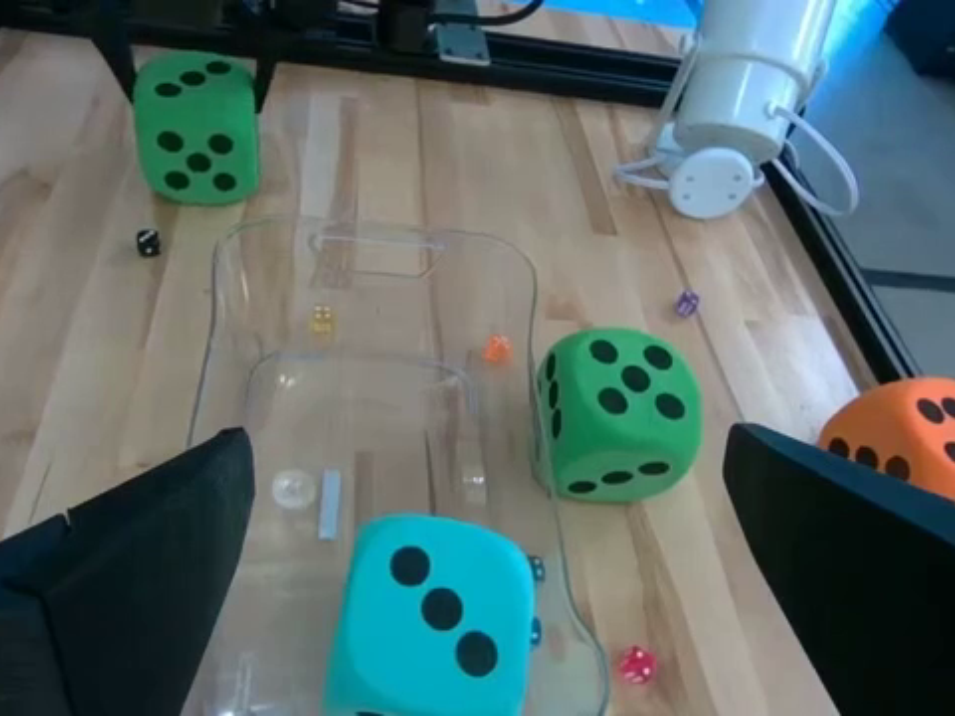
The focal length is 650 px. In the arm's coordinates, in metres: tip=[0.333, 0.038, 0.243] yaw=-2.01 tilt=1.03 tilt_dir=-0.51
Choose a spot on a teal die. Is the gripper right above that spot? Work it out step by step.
Teal die: at (430, 657)
Where the gripper would land: (417, 687)
Gap right in the picture ≈ 0.005 m
Gap up in the picture ≈ 0.011 m
Picture right, in the arm's axes = (cos(yaw), sin(yaw)) = (cos(-2.01), sin(-2.01)) = (-0.425, -0.905)
Picture up, in the arm's axes = (-sin(yaw), cos(yaw)) = (0.905, -0.425)
Move = gap right * picture right + gap up * picture up = 0.005 * (-0.425, -0.905) + 0.011 * (0.905, -0.425) = (0.008, -0.009) m
Goal = tip + move = (0.333, 0.038) + (0.008, -0.009) = (0.341, 0.029) m
Length of the move = sqrt(0.008^2 + (-0.009)^2) = 0.012 m
Lined up (within 0.02 m)? 0.012 < 0.02, so yes
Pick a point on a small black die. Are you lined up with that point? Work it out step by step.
Small black die: at (146, 237)
Where the gripper would land: (417, 687)
Gap right in the picture ≈ -0.189 m
Gap up in the picture ≈ 0.283 m
Picture right, in the arm's axes = (cos(yaw), sin(yaw)) = (cos(-2.01), sin(-2.01)) = (-0.425, -0.905)
Picture up, in the arm's axes = (-sin(yaw), cos(yaw)) = (0.905, -0.425)
Move = gap right * picture right + gap up * picture up = -0.189 * (-0.425, -0.905) + 0.283 * (0.905, -0.425) = (0.336, 0.051) m
Goal = tip + move = (0.333, 0.038) + (0.336, 0.051) = (0.669, 0.089) m
Length of the move = sqrt(0.336^2 + 0.051^2) = 0.340 m
Lined up (within 0.02 m)? 0.340 >= 0.02, so no
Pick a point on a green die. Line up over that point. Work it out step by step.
Green die: at (619, 394)
Where the gripper would land: (417, 687)
Gap right in the picture ≈ 0.104 m
Gap up in the picture ≈ 0.147 m
Picture right, in the arm's axes = (cos(yaw), sin(yaw)) = (cos(-2.01), sin(-2.01)) = (-0.425, -0.905)
Picture up, in the arm's axes = (-sin(yaw), cos(yaw)) = (0.905, -0.425)
Move = gap right * picture right + gap up * picture up = 0.104 * (-0.425, -0.905) + 0.147 * (0.905, -0.425) = (0.089, -0.157) m
Goal = tip + move = (0.333, 0.038) + (0.089, -0.157) = (0.422, -0.119) m
Length of the move = sqrt(0.089^2 + (-0.157)^2) = 0.180 m
Lined up before moving (within 0.02 m)? 0.180 >= 0.02, so no
